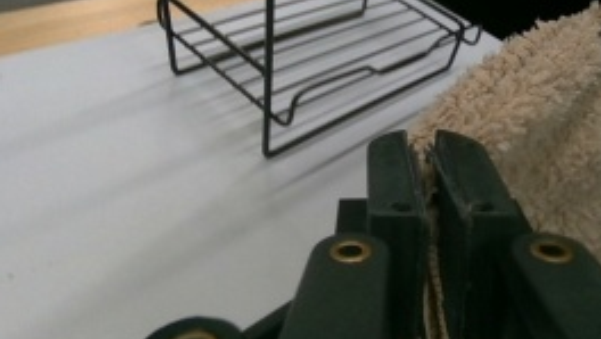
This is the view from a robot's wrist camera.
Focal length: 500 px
What's the depth of the spot at (545,126) in this frame, in centimeters?
12.7 centimeters

What's the depth of the spot at (442,67) in this frame, in centimeters?
41.5 centimeters

What's the depth of the spot at (319,62) in this frame, in centimeters?
39.8 centimeters

What's the depth of the spot at (474,312) in this frame, in centimeters?
7.7 centimeters

What's the depth of the spot at (171,208) in this frame, in centimeters?
28.0 centimeters

What's the depth of the spot at (117,121) in this frame, in centimeters?
32.5 centimeters

Estimate the camera's range to the spot at (588,149). Measure in centimeters.
14.0 centimeters

